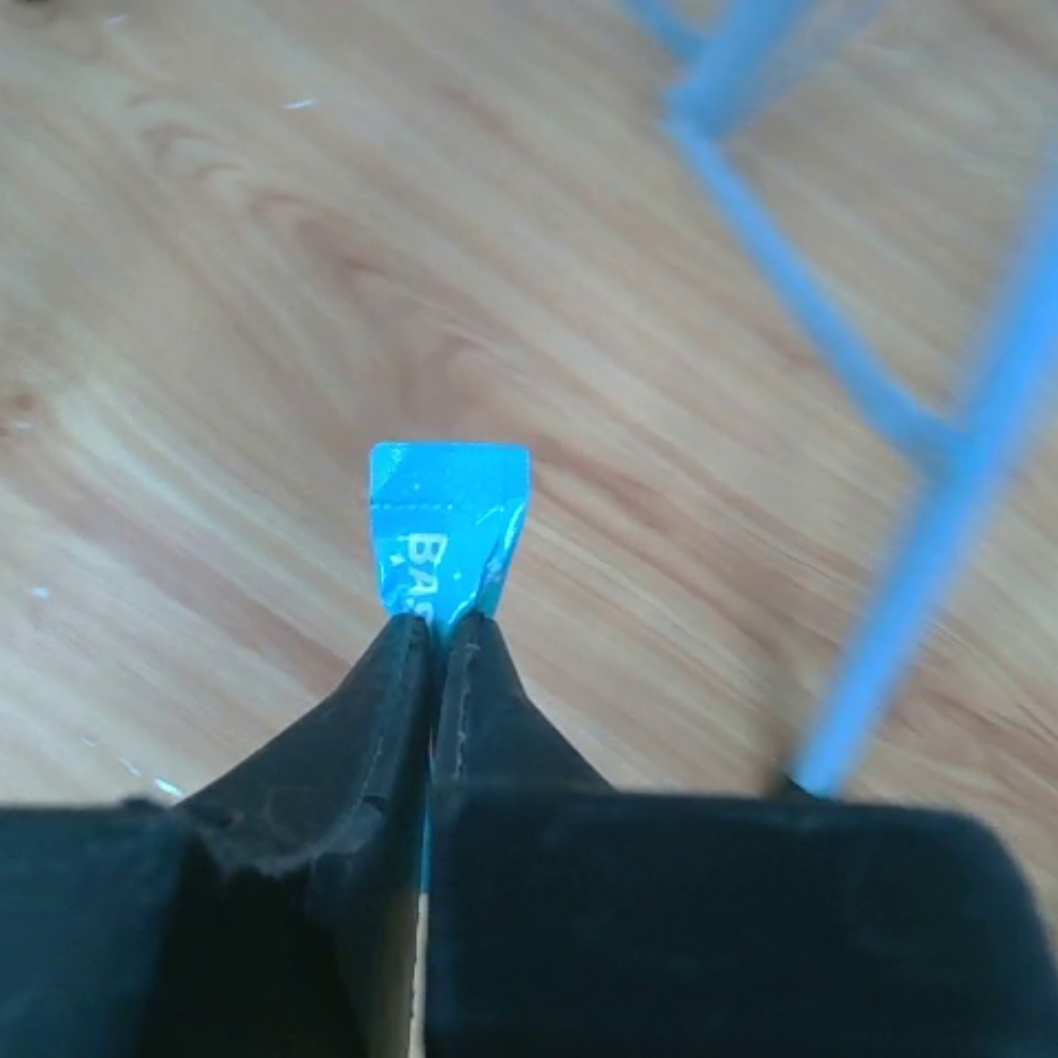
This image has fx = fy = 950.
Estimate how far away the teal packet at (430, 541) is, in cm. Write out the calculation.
Physical size ≈ 2.1 cm
Endpoints: (373, 541), (516, 541)
Size in the image = 516 - 373 = 143 px
Depth = focal length * physical size / size in the image = 950 * 2.1 / 143 = 14.0 cm
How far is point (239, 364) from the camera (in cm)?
29.6
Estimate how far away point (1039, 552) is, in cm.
31.7
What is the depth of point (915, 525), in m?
0.314
